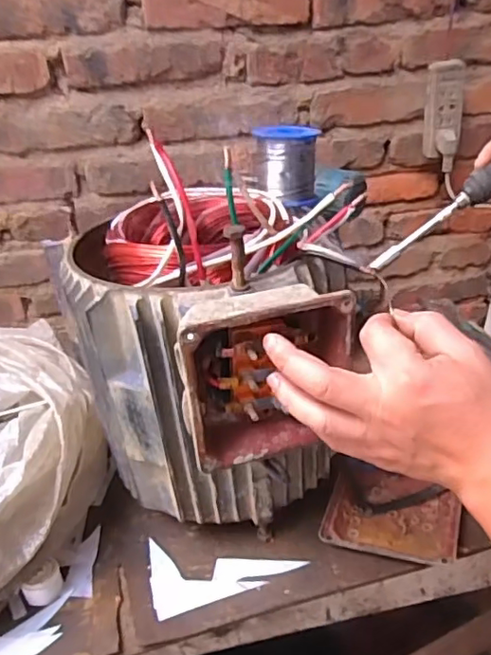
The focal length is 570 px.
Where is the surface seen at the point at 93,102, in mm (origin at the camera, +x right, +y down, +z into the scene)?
(-213, -306, 898)

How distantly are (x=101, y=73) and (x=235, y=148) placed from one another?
212mm

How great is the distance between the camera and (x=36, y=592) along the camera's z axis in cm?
49.0

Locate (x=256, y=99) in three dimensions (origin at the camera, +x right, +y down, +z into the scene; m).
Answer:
(0.021, -0.329, 0.934)

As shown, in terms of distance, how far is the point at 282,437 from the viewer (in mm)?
425

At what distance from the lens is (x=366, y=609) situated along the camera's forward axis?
563mm

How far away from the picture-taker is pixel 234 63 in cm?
90.6

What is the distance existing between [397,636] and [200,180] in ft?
2.695

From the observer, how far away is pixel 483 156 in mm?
418

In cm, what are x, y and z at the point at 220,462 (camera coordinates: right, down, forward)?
(-1.7, 10.2, 40.5)

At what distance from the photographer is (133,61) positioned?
0.883 m

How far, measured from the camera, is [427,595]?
570 mm

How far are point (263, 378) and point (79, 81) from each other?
2.138 ft

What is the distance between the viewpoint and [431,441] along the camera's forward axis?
1.083 feet

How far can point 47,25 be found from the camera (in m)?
0.853
